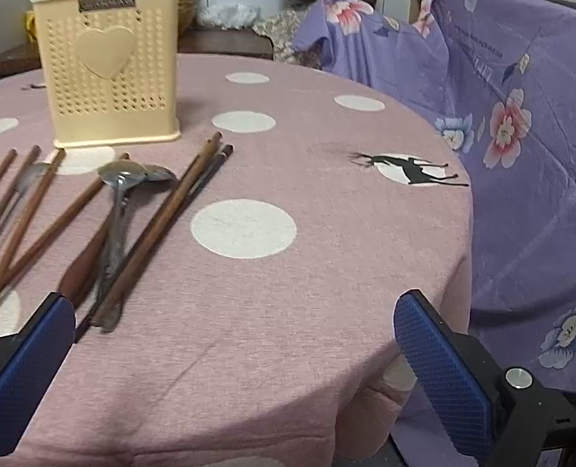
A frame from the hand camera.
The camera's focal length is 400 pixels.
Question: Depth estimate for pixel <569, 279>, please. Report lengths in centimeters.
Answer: 47.8 centimeters

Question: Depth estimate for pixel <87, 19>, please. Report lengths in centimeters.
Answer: 27.8 centimeters

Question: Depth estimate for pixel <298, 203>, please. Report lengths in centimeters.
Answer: 30.0 centimeters

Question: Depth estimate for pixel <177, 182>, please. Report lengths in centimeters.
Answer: 30.9 centimeters

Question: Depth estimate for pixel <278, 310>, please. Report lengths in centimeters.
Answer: 20.9 centimeters

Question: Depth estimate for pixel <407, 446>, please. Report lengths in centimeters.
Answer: 57.2 centimeters

